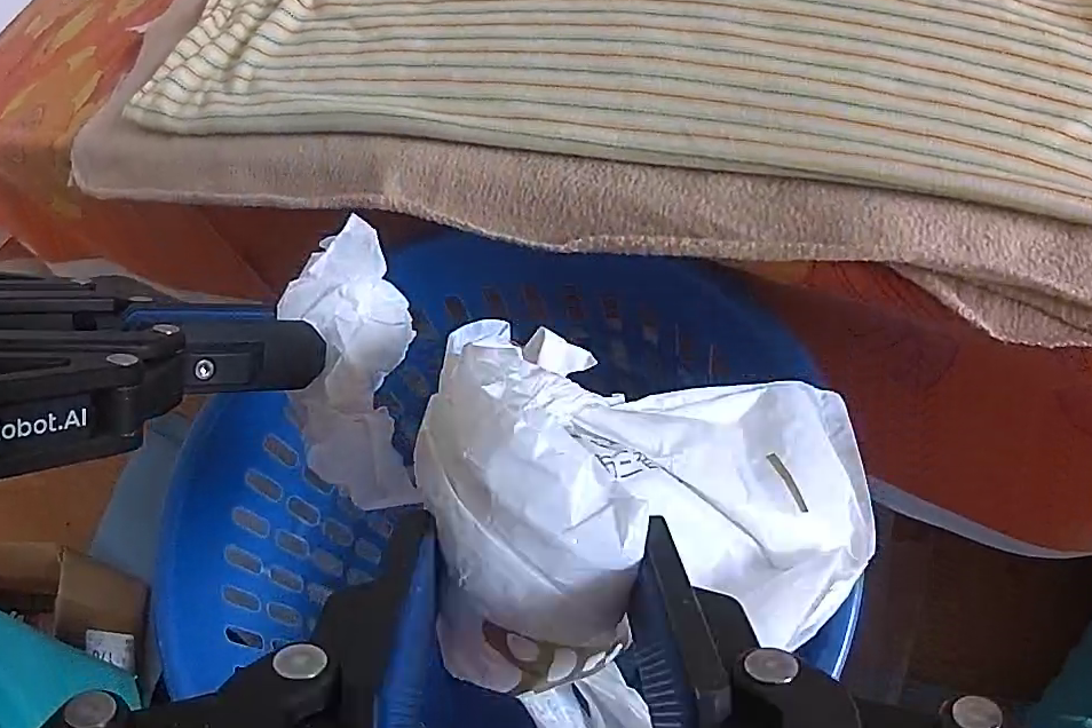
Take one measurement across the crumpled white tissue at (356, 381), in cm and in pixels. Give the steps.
Actual size ≈ 8.1 cm
Edges: (331, 236), (379, 510)
Size in pixels = √((379 − 331)² + (510 − 236)²) = 278 px
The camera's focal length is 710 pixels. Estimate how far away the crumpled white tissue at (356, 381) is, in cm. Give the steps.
Distance from the camera = focal length × actual size / size in pixels = 710 × 8.1 / 278 = 20.7 cm
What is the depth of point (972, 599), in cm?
36.1
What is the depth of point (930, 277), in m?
0.164
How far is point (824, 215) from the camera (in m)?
0.176
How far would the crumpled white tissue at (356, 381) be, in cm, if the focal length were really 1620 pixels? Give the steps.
Distance from the camera = focal length × actual size / size in pixels = 1620 × 8.1 / 278 = 47.2 cm
